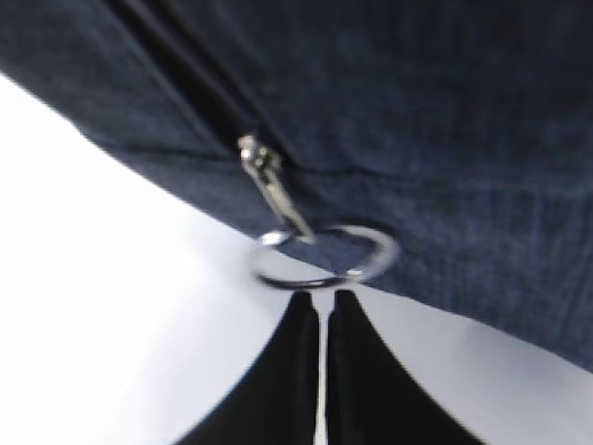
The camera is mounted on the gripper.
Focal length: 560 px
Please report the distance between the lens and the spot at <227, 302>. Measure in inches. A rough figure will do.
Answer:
8 in.
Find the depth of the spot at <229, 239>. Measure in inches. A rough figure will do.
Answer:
8 in.
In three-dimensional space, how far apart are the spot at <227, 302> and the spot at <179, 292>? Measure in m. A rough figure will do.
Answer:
0.02 m.
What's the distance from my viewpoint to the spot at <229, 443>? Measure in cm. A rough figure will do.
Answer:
7 cm.
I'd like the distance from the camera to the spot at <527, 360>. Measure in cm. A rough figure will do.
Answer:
15 cm.
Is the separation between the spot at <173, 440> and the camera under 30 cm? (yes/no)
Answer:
Yes.
